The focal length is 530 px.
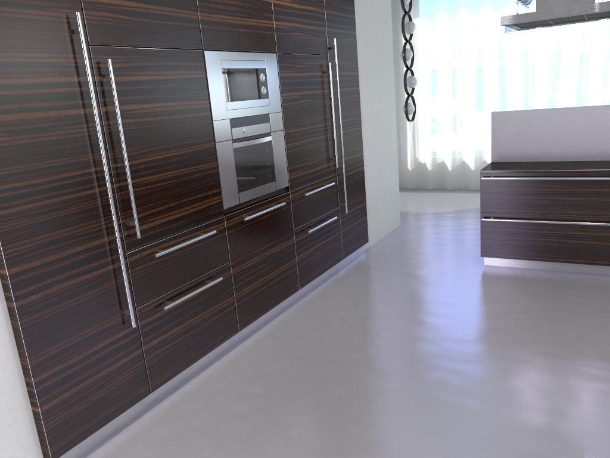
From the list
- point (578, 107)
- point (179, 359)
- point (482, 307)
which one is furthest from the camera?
point (578, 107)

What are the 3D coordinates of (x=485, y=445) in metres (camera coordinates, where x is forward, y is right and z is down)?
(2.38, 0.81, 0.97)

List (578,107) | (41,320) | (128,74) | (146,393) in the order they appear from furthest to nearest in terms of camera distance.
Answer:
(578,107) → (146,393) → (128,74) → (41,320)

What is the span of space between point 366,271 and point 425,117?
13.1ft

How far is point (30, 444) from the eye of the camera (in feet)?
7.67

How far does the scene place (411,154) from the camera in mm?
8208

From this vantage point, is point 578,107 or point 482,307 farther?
point 578,107

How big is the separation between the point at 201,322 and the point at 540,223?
2.84m

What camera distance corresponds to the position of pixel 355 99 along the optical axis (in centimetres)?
493

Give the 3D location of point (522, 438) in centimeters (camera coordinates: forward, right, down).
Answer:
(241, 99, 95)

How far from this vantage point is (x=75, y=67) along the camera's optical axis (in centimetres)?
237

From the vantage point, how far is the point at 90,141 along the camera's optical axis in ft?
8.06

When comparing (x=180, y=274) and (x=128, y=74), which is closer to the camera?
(x=128, y=74)

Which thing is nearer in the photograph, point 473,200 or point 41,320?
point 41,320

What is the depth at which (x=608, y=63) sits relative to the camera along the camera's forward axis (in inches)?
262

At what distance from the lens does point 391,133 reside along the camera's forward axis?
5913 mm

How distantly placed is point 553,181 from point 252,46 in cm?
255

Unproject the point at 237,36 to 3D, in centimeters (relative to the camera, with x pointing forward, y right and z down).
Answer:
(337, -43, -123)

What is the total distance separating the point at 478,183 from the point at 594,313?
4.48 m

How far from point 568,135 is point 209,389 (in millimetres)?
3563

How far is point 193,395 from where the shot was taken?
9.85ft

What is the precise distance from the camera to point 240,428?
2663mm

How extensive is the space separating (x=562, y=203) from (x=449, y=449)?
258 cm
